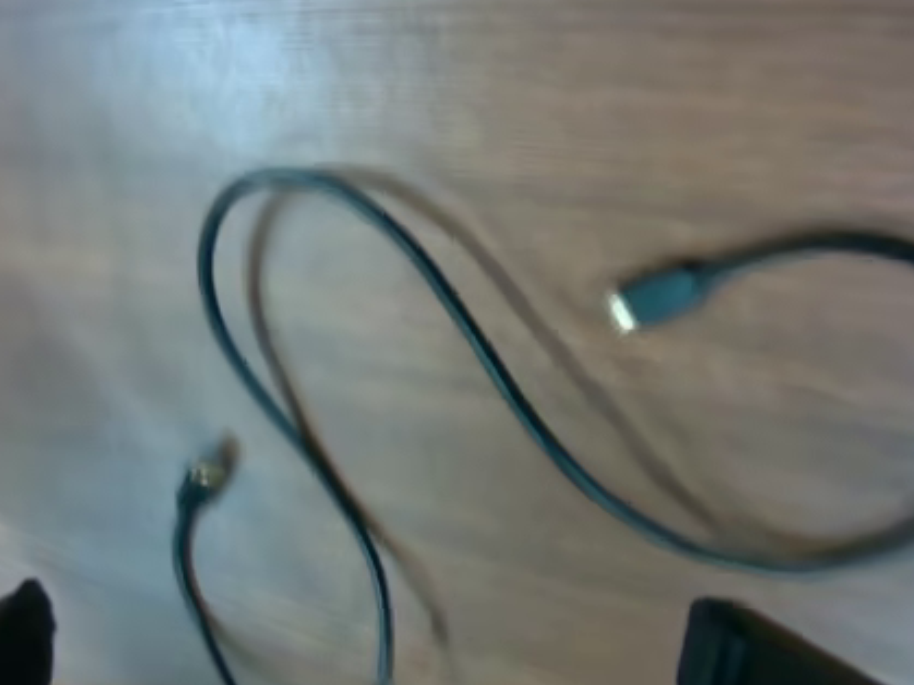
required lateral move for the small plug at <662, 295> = Right
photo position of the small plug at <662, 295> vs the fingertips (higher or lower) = Higher
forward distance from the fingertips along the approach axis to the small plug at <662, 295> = 132 millimeters
